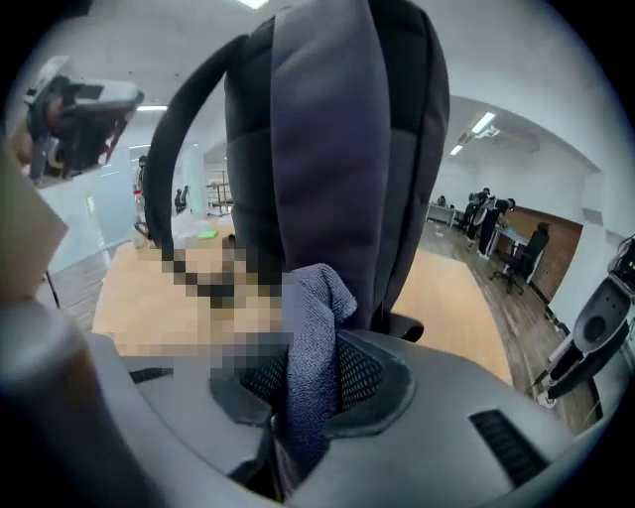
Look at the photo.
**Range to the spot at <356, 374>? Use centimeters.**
7cm.

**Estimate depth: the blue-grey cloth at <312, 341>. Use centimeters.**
9cm.

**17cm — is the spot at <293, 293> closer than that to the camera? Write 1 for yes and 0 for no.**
1

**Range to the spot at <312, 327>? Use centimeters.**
9cm.

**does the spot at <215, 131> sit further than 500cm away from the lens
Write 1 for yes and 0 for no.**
0

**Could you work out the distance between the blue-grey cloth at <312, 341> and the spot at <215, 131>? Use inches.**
191in.

